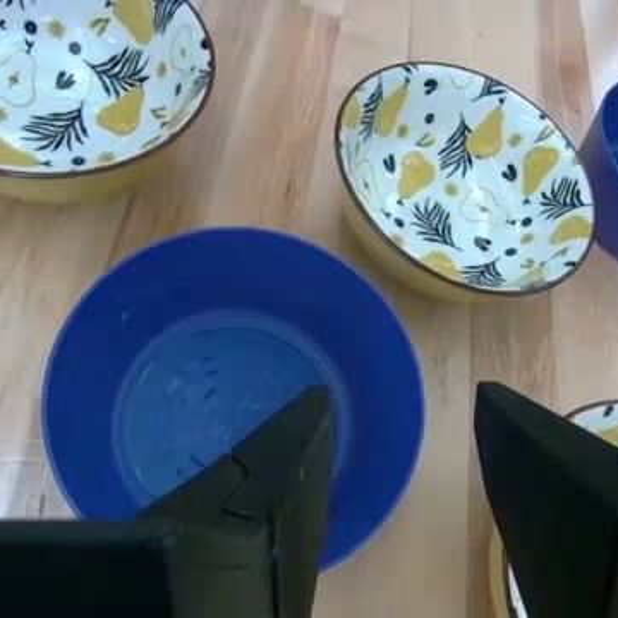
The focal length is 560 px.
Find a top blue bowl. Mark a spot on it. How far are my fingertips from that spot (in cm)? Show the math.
Where the fingertips would meet: pixel (410, 411), depth ≈ 11.0 cm
Top blue bowl: pixel (230, 318), depth ≈ 22.9 cm
Forward = object depth − fingertip depth = 22.9 − 11.0 = 11.9 cm
Right of the fingertips ≈ -6.3 cm
Down from the fingertips ≈ -1.7 cm
Distance = √(forward² + right² + down²) = √(11.9² + (-6.3)² + (-1.7)²) = 13.6 cm
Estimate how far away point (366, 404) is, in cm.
21.7
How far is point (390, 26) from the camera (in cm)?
35.0
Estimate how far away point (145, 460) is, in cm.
20.0
